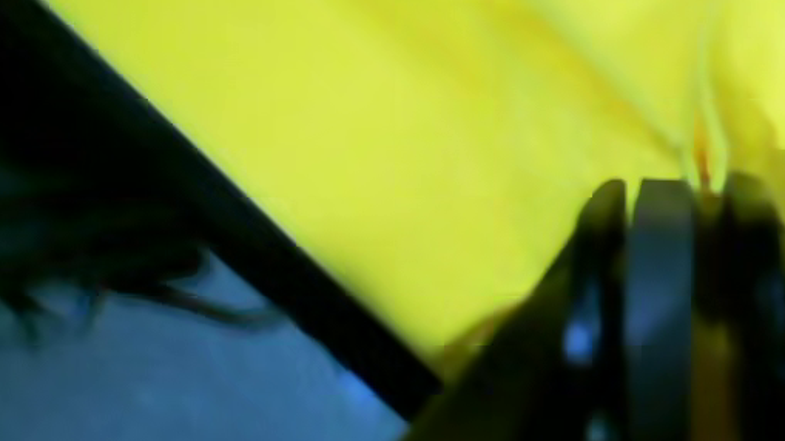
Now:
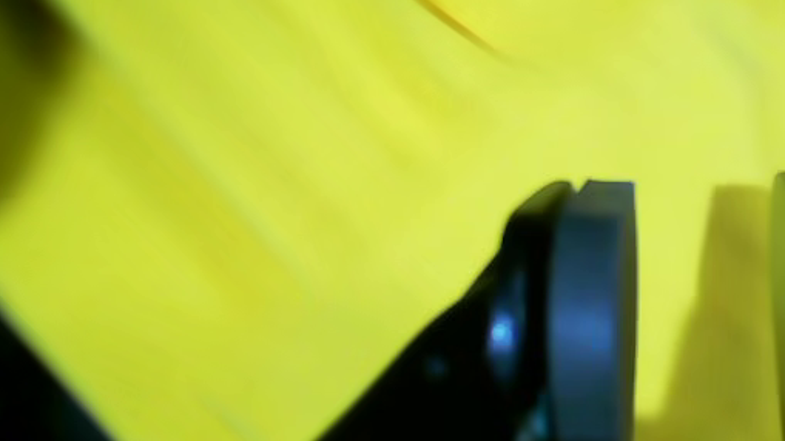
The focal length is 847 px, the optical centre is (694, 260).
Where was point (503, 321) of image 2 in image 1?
on the gripper
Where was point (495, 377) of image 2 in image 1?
on the gripper
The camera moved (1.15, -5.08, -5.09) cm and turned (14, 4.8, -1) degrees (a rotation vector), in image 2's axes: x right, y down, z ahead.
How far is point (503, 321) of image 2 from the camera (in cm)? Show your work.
In image 1: it moves with the camera, so can't triangulate
Estimated depth ≈ 8.3 cm
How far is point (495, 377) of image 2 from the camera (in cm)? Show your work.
In image 1: it moves with the camera, so can't triangulate
Estimated depth ≈ 8.1 cm
